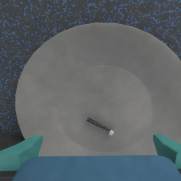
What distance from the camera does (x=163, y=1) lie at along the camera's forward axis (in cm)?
20.2

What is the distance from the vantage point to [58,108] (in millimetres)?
253

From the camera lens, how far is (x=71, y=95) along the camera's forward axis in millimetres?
245

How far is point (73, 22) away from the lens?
22.0 centimetres

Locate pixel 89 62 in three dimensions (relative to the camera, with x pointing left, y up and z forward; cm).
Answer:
(0.1, 3.3, 22.6)

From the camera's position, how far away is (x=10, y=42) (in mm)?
236

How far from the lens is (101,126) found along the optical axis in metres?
0.25

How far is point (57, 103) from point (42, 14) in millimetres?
107

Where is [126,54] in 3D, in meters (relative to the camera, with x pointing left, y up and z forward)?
(-0.041, 0.041, 0.214)

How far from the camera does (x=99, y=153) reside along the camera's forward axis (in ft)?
0.88

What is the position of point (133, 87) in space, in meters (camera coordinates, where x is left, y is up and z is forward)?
(-0.053, 0.004, 0.232)

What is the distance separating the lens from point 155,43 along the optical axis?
0.20m

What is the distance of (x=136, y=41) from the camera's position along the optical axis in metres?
0.20
